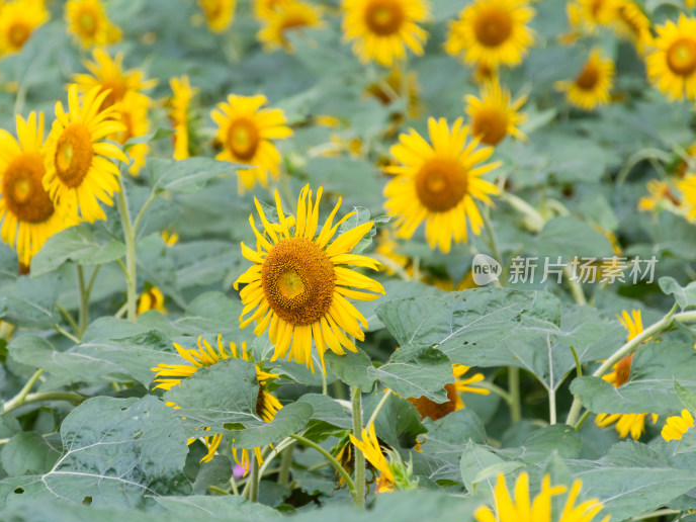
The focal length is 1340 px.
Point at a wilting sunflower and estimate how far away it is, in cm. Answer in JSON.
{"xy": [305, 282], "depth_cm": 133.2}
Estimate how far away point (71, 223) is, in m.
1.640
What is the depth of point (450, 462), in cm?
142.8
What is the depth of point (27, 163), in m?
1.641
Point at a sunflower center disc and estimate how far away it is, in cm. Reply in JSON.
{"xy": [298, 280], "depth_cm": 133.7}
